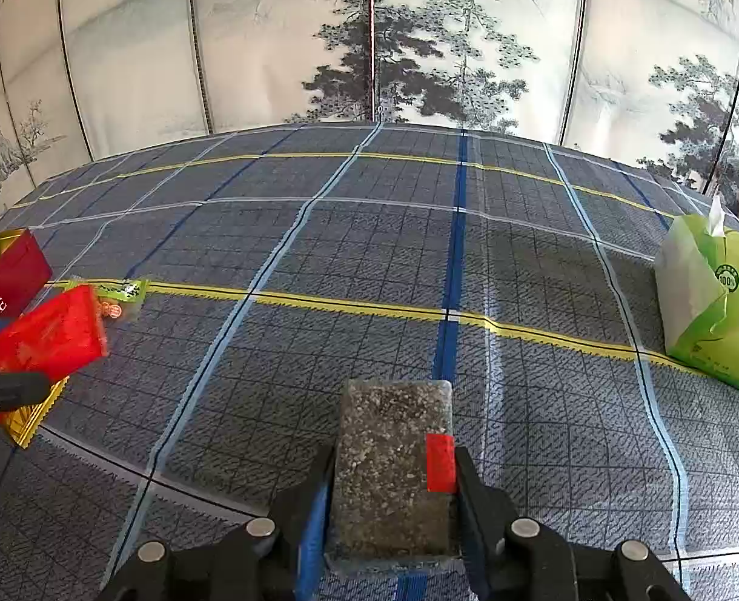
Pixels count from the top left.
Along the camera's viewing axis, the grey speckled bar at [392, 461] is 3.8 inches out.
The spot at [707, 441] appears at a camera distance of 4.4 inches.
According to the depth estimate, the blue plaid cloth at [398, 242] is 8.9 inches from the camera.
